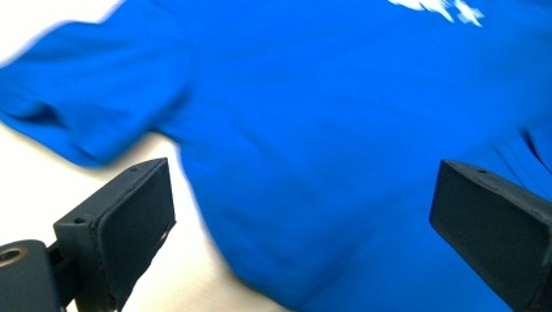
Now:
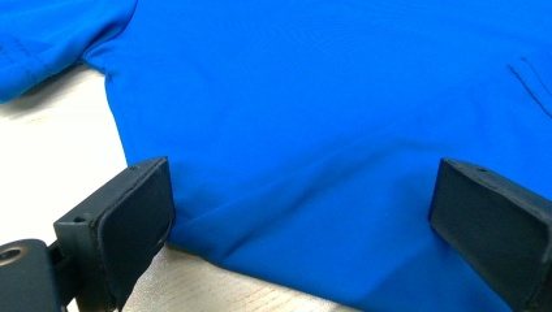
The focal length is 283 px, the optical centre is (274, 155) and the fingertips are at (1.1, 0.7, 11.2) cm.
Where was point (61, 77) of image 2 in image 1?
[141, 139]
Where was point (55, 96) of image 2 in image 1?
[136, 157]
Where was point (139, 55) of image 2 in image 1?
[207, 122]
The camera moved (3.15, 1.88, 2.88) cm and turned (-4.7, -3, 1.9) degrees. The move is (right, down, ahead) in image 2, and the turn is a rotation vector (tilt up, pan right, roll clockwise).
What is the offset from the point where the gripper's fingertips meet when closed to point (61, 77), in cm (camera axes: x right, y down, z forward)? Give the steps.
Same point in image 1: (141, 139)
Lens distortion: small
Without the rotation = (141, 139) rotated by (4.7, 3, -1.9) degrees = (157, 120)
Disparity in x = 157 - 61 = 96 px
Pixels from centre = 157 - 274 = -117 px
Depth = (focal length * move right - pixels from centre * move ahead) / disparity = (283 * 3.15 - (-117) * 2.88) / 96 = (891.45 - (-336.96)) / 96 = 1228.41 / 96 = 12.8 cm
Right of the camera: about -9.8 cm
Down from the camera: about -3.6 cm
Offset = (right, down, depth) - fingertips = (-9.8, -3.6, 12.8) - (1.1, 0.7, 11.2) = (-10.9, -4.3, 1.6) cm
Between the fingers? no
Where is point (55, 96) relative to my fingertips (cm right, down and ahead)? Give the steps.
Same point in image 1: (136, 157)
Lens distortion: small
Without the rotation = (136, 157) rotated by (4.7, 3, -1.9) degrees = (153, 138)
Disparity in x = 153 - 55 = 98 px
Pixels from centre = 153 - 274 = -121 px
Depth = (focal length * move right - pixels from centre * move ahead) / disparity = (283 * 3.15 - (-121) * 2.88) / 98 = (891.45 - (-348.48)) / 98 = 1239.93 / 98 = 12.7 cm
Right of the camera: about -10.0 cm
Down from the camera: about -2.7 cm
Offset = (right, down, depth) - fingertips = (-10.0, -2.7, 12.7) - (1.1, 0.7, 11.2) = (-11.1, -3.4, 1.5) cm
Between the fingers? no
